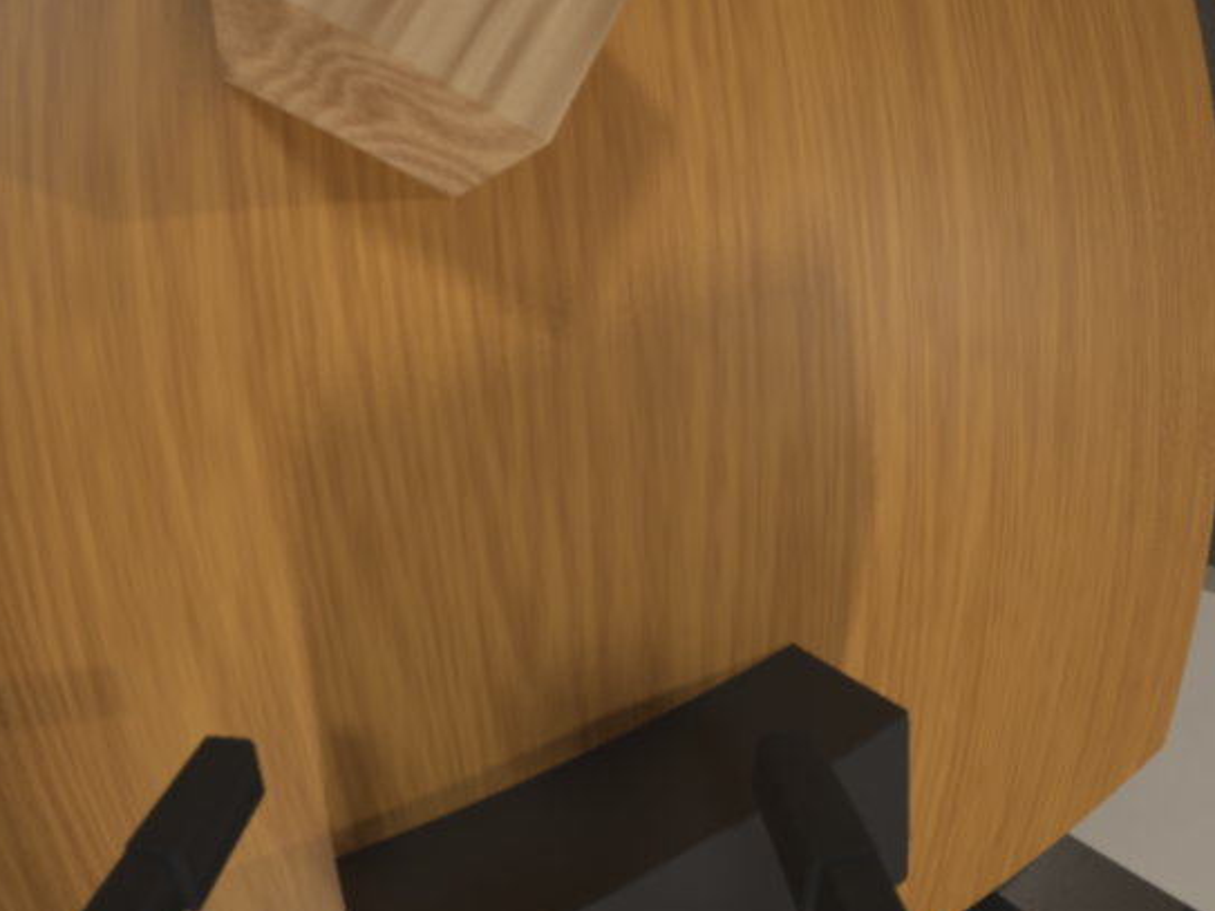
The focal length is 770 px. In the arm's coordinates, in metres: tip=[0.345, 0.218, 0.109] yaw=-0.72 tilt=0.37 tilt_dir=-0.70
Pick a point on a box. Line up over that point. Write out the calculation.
Box: pixel (632, 847)
Going straight down, the gripper lands at: (409, 614)
Offset right in the picture ≈ 0.040 m
Offset up in the picture ≈ -0.054 m
Picture right, in the arm's axes = (cos(yaw), sin(yaw)) = (cos(-0.72), sin(-0.72)) = (0.752, -0.659)
Picture up, in the arm's axes = (-sin(yaw), cos(yaw)) = (0.659, 0.752)
Move = offset right * picture right + offset up * picture up = 0.040 * (0.752, -0.659) + (-0.054) * (0.659, 0.752) = (-0.006, -0.067) m
New position = tip + move = (0.345, 0.218) + (-0.006, -0.067) = (0.339, 0.151) m
Length of the move = sqrt((-0.006)^2 + (-0.067)^2) = 0.067 m
Lined up before moving (within 0.02 m)? 0.067 >= 0.02, so no
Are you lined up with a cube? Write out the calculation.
Cube: pixel (426, 21)
Going straight down, the gripper lands at: (409, 614)
Offset right in the picture ≈ -0.003 m
Offset up in the picture ≈ 0.120 m
Picture right, in the arm's axes = (cos(yaw), sin(yaw)) = (cos(-0.72), sin(-0.72)) = (0.752, -0.659)
Picture up, in the arm's axes = (-sin(yaw), cos(yaw)) = (0.659, 0.752)
Move = offset right * picture right + offset up * picture up = -0.003 * (0.752, -0.659) + 0.120 * (0.659, 0.752) = (0.077, 0.092) m
New position = tip + move = (0.345, 0.218) + (0.077, 0.092) = (0.422, 0.310) m
Length of the move = sqrt(0.077^2 + 0.092^2) = 0.120 m
Lined up (within 0.02 m)? 0.120 >= 0.02, so no
